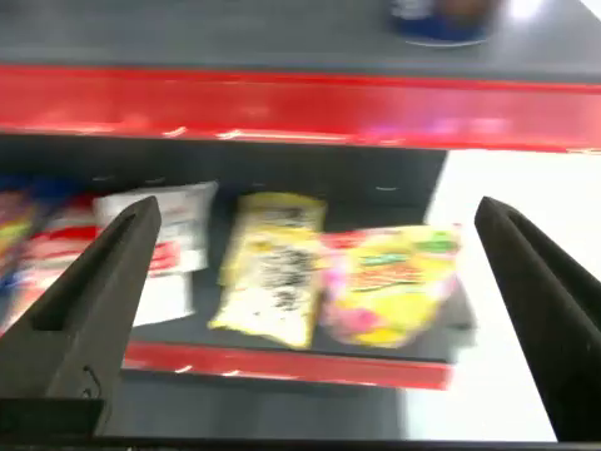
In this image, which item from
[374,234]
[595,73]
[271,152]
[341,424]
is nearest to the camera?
[595,73]

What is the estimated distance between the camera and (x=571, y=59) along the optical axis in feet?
0.752

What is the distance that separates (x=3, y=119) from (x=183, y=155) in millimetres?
453

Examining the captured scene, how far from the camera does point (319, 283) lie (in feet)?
1.990

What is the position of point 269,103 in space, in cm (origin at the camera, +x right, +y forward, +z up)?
(-1.8, 24.0, 7.1)

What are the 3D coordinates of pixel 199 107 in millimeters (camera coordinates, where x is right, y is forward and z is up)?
(-60, 243, 70)

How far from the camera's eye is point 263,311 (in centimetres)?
58.1

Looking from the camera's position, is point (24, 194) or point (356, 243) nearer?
point (356, 243)

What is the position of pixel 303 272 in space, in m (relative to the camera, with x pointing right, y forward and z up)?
(0.005, 0.616, -0.070)

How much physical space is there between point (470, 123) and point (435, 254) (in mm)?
249

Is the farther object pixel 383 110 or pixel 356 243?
pixel 356 243

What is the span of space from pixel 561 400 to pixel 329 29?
0.231 metres

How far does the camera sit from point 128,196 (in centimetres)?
65.9

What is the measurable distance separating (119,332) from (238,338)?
1.644 feet

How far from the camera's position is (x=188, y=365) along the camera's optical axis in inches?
23.81

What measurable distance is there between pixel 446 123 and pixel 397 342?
0.393 metres

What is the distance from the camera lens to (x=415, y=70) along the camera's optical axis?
8.99 inches

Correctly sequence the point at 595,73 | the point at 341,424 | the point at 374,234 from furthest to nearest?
the point at 341,424 → the point at 374,234 → the point at 595,73

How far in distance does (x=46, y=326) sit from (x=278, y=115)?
0.616 feet

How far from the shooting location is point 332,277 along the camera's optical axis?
0.491 metres

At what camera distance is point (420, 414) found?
3.021ft

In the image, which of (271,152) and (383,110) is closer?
(383,110)

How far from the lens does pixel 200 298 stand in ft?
1.996
